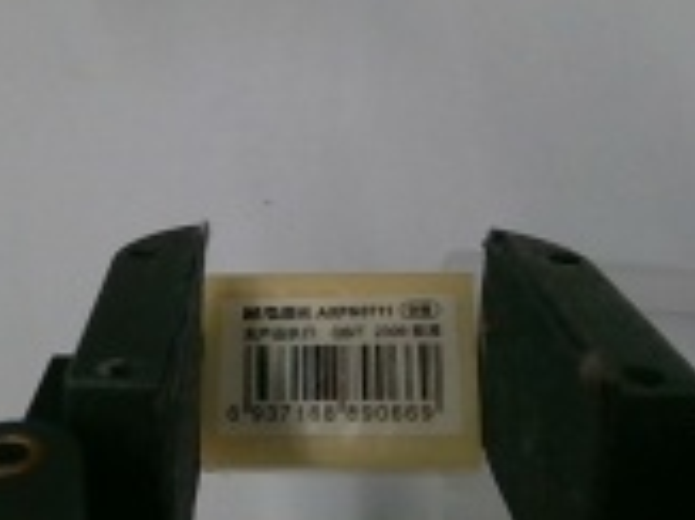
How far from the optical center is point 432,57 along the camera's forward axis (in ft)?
0.68

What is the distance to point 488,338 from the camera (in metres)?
0.09

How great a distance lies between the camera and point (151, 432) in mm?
67

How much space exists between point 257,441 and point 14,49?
5.98 inches

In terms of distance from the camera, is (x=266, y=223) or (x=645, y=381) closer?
(x=645, y=381)

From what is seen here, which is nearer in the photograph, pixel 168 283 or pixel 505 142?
pixel 168 283

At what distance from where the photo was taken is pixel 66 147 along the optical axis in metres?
0.20

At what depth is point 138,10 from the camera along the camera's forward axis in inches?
8.29

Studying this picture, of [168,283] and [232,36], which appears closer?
[168,283]

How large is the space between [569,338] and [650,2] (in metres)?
0.16

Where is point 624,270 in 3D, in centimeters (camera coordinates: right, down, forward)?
(5.4, 0.2, 18.9)

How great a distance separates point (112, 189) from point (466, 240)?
75mm

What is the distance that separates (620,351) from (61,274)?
14.0cm

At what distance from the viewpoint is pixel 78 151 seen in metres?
0.20

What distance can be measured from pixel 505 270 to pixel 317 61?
5.04 inches

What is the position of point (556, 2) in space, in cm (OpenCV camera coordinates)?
(4.6, -5.8, 21.2)

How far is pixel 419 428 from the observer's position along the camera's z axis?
89mm

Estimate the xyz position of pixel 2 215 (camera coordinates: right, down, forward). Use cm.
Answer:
(-7.4, -1.0, 19.2)

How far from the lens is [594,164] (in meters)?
0.20

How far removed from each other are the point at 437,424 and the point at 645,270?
0.11 metres

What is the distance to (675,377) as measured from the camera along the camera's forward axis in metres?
0.07
